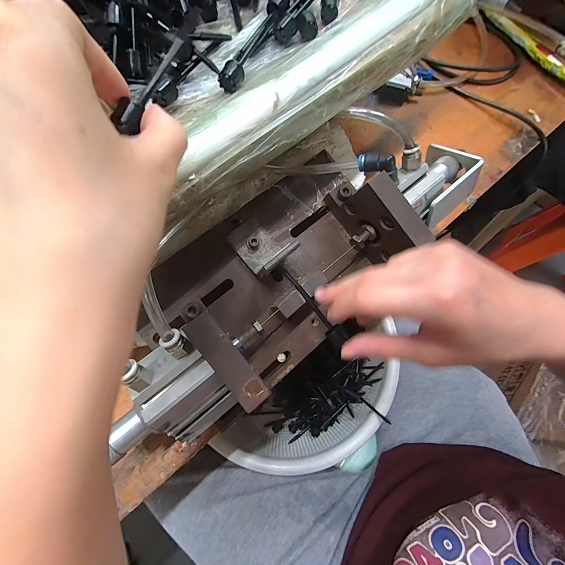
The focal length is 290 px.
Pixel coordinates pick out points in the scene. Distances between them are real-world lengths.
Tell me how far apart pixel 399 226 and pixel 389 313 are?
9.1 centimetres

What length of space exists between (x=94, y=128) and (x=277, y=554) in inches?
17.43

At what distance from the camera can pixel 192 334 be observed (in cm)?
18.4

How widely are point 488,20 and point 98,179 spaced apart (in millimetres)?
680

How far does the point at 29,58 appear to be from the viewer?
0.069 metres

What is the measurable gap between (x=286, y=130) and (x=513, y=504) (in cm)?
33.3

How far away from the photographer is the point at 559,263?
1.083 m

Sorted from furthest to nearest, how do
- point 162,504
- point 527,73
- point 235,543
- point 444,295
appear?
point 527,73, point 162,504, point 235,543, point 444,295

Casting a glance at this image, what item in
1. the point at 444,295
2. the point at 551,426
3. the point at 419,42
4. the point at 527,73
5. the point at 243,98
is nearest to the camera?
the point at 444,295

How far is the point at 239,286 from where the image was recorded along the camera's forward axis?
26.2 centimetres

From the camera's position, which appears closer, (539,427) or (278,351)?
(278,351)

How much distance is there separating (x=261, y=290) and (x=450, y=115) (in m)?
0.380

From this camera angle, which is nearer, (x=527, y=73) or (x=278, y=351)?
(x=278, y=351)

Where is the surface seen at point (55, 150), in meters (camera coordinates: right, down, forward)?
(-0.058, -0.034, 0.074)

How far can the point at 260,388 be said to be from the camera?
0.619 feet

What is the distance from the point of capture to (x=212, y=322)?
18.7cm

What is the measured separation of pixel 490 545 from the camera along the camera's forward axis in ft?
0.697

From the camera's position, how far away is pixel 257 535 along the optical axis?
0.348 metres

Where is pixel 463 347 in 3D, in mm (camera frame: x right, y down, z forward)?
(104, 38, 166)

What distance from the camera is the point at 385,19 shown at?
0.761 ft

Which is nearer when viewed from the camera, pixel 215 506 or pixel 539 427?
pixel 215 506

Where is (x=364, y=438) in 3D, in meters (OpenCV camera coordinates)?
(0.120, 0.229, 0.422)
